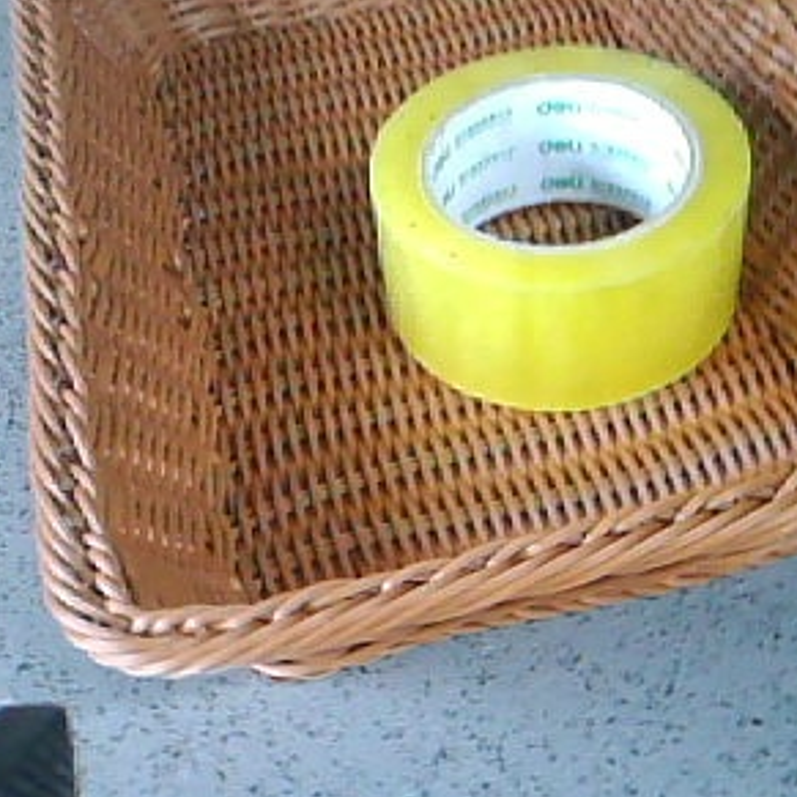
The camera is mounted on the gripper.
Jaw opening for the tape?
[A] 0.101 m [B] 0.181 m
[A]
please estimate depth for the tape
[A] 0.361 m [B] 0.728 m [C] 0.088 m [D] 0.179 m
[A]
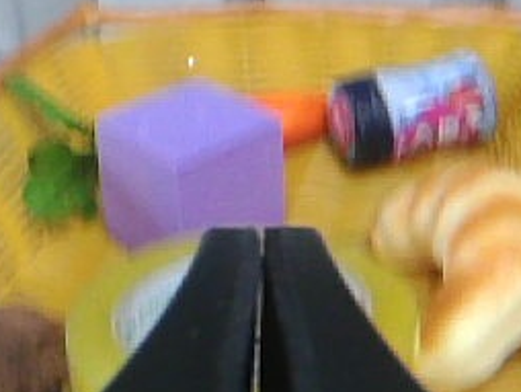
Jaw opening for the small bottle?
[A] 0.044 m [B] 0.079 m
[A]
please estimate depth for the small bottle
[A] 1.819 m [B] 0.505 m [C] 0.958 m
[B]
